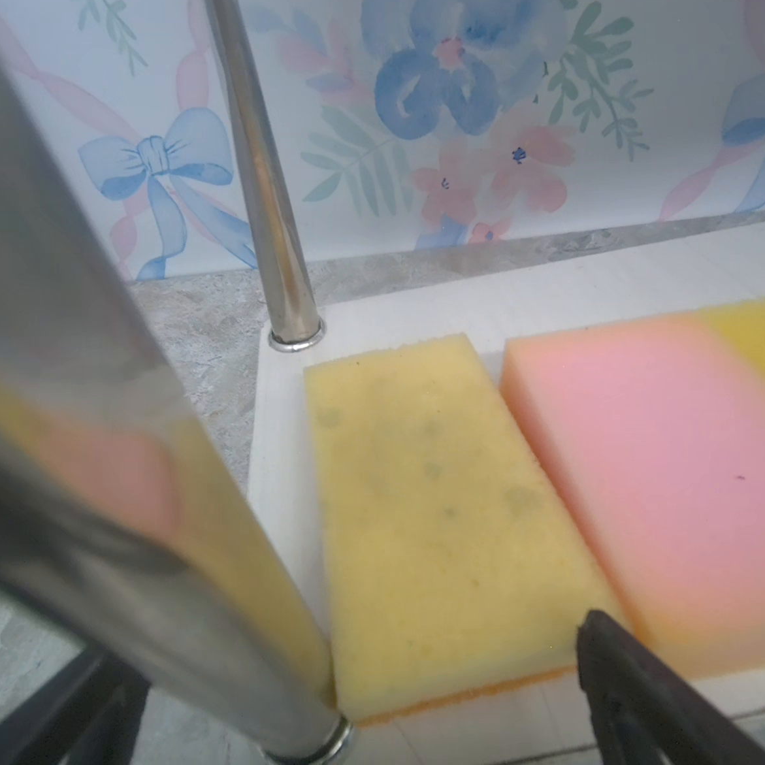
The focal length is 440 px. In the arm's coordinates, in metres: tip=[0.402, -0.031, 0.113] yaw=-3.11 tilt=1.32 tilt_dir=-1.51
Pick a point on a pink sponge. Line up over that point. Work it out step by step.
Pink sponge: pixel (730, 483)
Where the gripper would land: (367, 659)
Error right in the picture ≈ 0.097 m
Error up in the picture ≈ 0.031 m
Picture right, in the arm's axes = (cos(yaw), sin(yaw)) = (cos(-3.11), sin(-3.11)) = (-1.000, -0.032)
Picture up, in the arm's axes = (-sin(yaw), cos(yaw)) = (0.032, -1.000)
Move = error right · picture right + error up · picture up = 0.097 · (-1.000, -0.032) + 0.031 · (0.032, -1.000) = (-0.096, -0.034) m
Target = tip + move = (0.402, -0.031) + (-0.096, -0.034) = (0.306, -0.065) m
Distance to move = √((-0.096)² + (-0.034)²) = 0.102 m
Lined up before the move (within 0.02 m)? 0.102 ≥ 0.02, so no
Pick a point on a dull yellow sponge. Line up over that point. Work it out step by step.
Dull yellow sponge: pixel (431, 518)
Where the gripper would land: (367, 659)
Error right in the picture ≈ 0.019 m
Error up in the picture ≈ 0.032 m
Picture right, in the arm's axes = (cos(yaw), sin(yaw)) = (cos(-3.11), sin(-3.11)) = (-1.000, -0.032)
Picture up, in the arm's axes = (-sin(yaw), cos(yaw)) = (0.032, -1.000)
Move = error right · picture right + error up · picture up = 0.019 · (-1.000, -0.032) + 0.032 · (0.032, -1.000) = (-0.018, -0.033) m
Target = tip + move = (0.402, -0.031) + (-0.018, -0.033) = (0.384, -0.064) m
Distance to move = √((-0.018)² + (-0.033)²) = 0.038 m
Lined up before the move (within 0.02 m)? 0.038 ≥ 0.02, so no
